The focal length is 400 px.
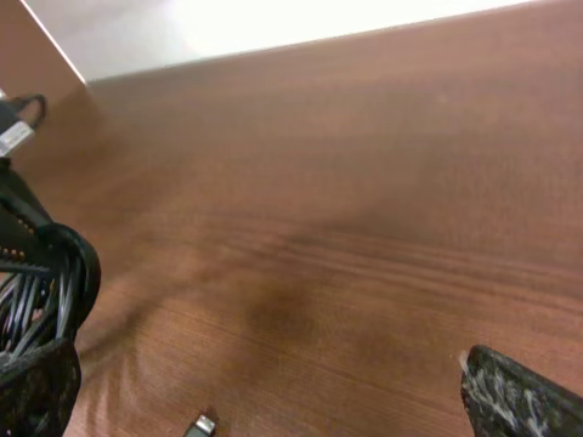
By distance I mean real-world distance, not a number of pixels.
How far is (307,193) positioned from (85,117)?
63.1 centimetres

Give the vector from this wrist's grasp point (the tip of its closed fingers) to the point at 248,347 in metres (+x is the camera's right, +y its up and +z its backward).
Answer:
(-0.026, -0.055, -0.176)

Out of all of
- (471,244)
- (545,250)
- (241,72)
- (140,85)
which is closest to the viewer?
(545,250)

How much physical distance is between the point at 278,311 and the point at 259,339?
2.4 cm

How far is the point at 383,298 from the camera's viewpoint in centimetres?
26.3

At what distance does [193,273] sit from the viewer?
343 millimetres

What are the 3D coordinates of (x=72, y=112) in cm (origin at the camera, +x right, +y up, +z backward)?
(-48.3, 23.4, -84.3)

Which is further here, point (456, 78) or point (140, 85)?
point (140, 85)

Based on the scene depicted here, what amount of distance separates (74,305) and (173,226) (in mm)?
159

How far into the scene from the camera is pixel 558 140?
1.015 feet

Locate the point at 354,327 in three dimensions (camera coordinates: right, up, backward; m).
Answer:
(0.040, -0.070, -0.255)

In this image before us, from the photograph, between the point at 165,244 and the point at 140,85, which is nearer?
the point at 165,244

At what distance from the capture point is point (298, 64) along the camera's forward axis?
0.59m

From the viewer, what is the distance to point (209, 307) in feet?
1.01

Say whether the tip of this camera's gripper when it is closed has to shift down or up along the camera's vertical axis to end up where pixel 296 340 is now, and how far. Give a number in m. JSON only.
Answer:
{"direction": "down", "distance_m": 0.046}

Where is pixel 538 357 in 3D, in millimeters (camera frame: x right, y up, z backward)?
(128, -72, -208)

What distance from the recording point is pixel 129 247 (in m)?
0.40

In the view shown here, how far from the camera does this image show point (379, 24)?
0.56 m

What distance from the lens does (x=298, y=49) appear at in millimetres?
633

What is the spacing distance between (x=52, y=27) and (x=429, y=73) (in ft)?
2.82

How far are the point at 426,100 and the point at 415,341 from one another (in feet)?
0.88

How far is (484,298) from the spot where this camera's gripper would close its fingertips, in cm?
18.8

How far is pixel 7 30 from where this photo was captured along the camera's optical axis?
31.93 inches

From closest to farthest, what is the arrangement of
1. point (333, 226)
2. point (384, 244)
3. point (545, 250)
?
point (545, 250) < point (384, 244) < point (333, 226)

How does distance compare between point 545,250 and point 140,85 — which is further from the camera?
point 140,85

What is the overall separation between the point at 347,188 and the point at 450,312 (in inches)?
5.77

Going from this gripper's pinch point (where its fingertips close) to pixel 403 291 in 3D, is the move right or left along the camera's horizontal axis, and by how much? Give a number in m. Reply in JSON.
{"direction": "right", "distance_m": 0.077}
